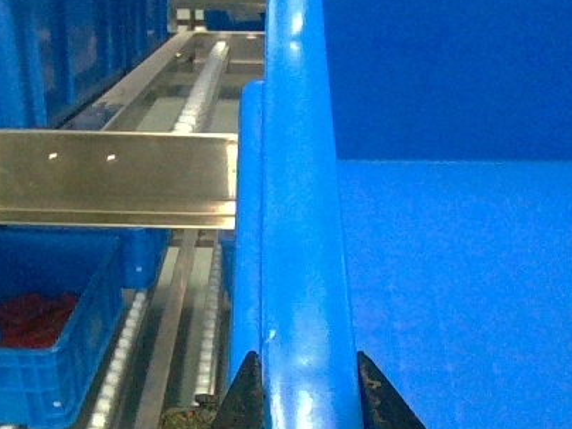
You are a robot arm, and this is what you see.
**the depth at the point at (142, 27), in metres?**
1.091 m

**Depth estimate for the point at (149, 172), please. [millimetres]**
555 mm

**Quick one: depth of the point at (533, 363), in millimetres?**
261 mm

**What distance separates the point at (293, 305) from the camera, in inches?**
3.8 in

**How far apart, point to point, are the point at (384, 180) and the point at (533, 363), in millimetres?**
117 mm

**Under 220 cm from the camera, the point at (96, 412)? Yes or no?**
yes

